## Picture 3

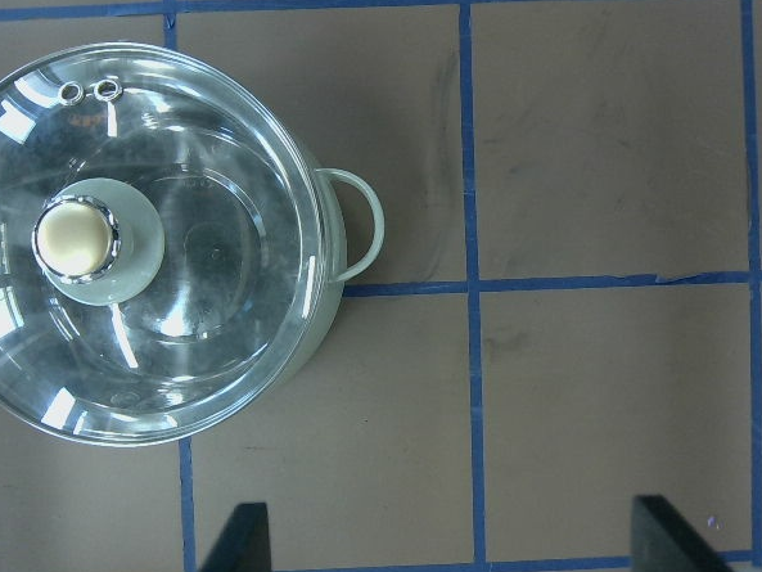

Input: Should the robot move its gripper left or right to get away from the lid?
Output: right
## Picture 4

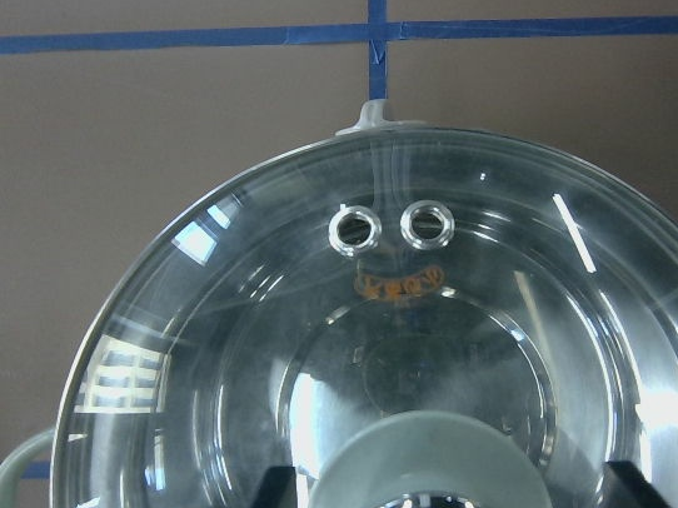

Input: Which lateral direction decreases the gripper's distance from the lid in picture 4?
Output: right
